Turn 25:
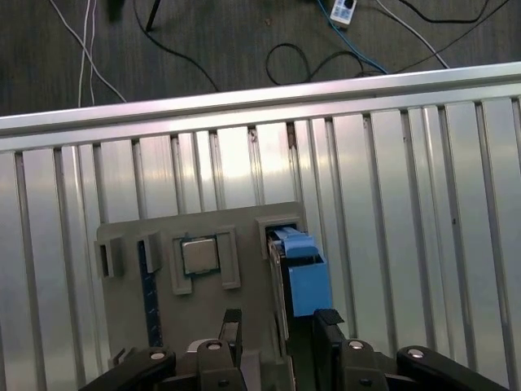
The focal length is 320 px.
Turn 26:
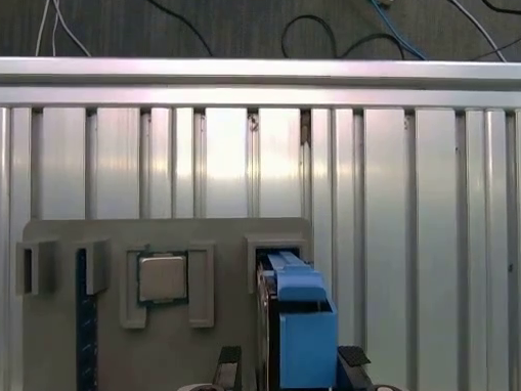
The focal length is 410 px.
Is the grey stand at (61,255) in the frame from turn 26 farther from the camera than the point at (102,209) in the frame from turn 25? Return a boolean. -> False
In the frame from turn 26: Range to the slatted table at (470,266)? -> 30.7 centimetres
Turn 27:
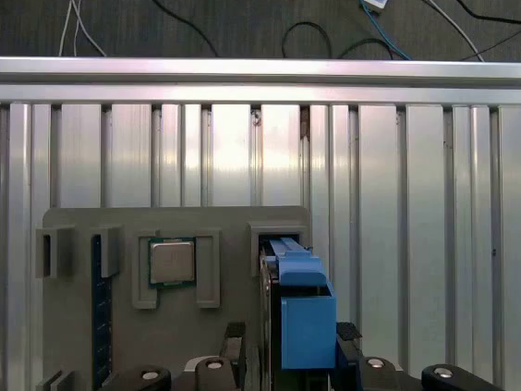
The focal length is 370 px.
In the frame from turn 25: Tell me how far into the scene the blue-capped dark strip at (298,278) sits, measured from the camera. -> 17.0 centimetres
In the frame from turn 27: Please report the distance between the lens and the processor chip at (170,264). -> 27.3 centimetres
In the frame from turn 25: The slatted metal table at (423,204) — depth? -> 33.4 centimetres
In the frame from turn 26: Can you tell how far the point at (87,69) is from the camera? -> 30.3 centimetres
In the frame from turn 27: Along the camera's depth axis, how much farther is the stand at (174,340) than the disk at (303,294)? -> 14.2 centimetres
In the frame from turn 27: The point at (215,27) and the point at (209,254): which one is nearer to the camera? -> The point at (209,254)
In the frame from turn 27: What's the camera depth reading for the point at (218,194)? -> 29.4 centimetres
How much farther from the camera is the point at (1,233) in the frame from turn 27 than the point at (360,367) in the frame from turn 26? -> 15.7 centimetres
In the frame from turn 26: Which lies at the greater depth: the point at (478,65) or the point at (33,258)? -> The point at (478,65)
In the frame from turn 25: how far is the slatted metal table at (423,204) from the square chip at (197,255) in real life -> 23.6 centimetres
